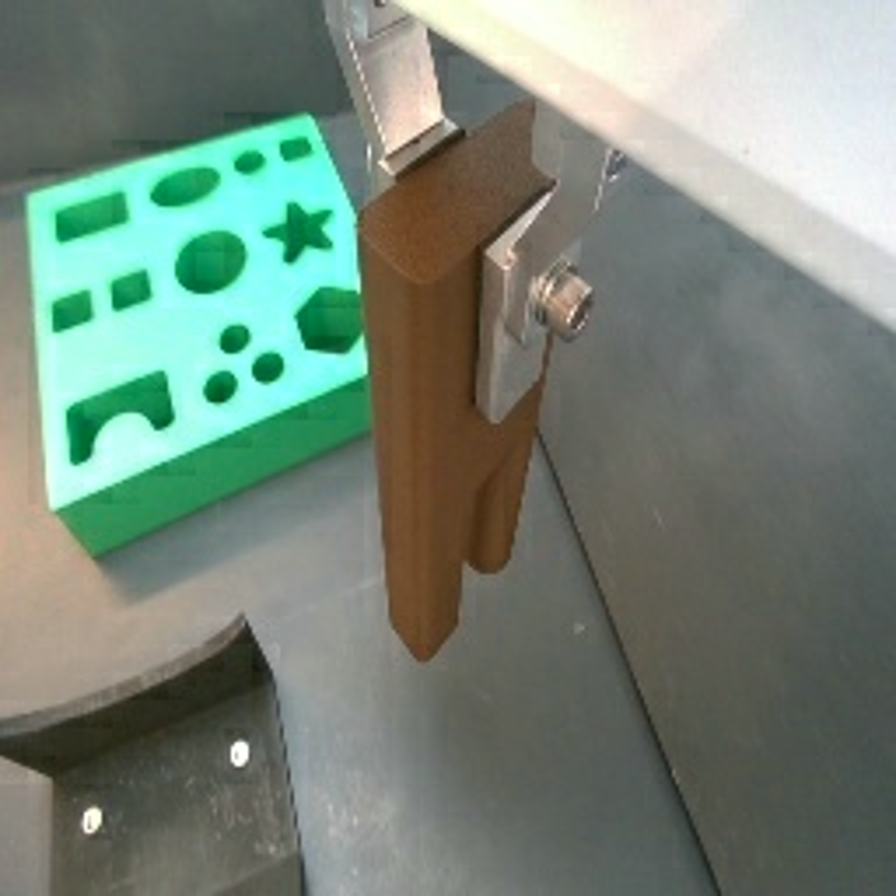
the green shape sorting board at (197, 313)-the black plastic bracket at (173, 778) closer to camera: The black plastic bracket
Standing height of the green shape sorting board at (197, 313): 0.049 meters
